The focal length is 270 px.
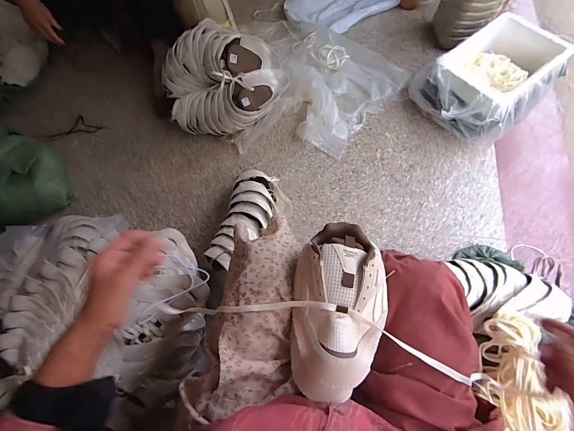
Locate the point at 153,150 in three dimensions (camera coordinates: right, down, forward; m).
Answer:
(-0.516, -0.250, 1.027)

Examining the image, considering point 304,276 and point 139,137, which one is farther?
point 139,137

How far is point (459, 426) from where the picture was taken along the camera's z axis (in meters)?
0.315

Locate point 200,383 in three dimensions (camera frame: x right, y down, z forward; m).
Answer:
(-0.116, 0.226, 0.359)

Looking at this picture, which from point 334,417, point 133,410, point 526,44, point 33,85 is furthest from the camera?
point 33,85

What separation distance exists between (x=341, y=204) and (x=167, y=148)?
694mm

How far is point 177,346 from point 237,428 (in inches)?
16.83

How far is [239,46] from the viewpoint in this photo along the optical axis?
0.934 meters

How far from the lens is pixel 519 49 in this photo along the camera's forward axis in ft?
3.006

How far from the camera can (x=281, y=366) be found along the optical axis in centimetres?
37.8

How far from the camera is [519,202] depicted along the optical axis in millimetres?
845

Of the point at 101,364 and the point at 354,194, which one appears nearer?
the point at 101,364

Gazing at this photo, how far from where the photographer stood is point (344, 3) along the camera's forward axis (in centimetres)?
121.6

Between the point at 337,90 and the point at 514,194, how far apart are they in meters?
0.694

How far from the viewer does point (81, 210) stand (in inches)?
36.80

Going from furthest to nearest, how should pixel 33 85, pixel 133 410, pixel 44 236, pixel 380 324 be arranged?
pixel 33 85 → pixel 44 236 → pixel 133 410 → pixel 380 324

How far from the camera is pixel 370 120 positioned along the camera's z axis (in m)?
0.996

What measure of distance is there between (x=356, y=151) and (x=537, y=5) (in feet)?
3.755

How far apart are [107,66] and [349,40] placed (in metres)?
0.971

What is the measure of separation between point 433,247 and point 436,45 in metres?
0.884

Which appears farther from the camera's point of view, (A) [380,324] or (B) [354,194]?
(B) [354,194]

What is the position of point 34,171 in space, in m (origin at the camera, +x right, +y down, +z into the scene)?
(-0.804, -0.140, 0.847)

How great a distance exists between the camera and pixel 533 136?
91.2 cm
